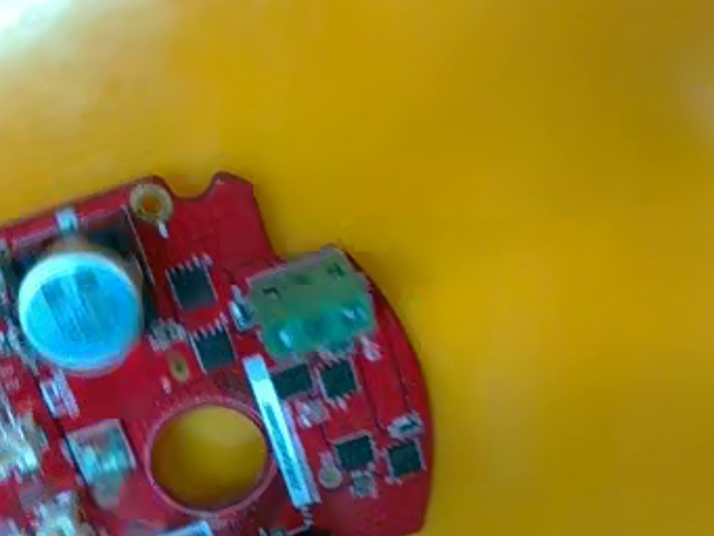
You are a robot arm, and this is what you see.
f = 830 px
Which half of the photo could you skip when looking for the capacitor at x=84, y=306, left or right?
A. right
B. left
A
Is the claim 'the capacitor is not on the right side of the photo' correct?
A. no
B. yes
B
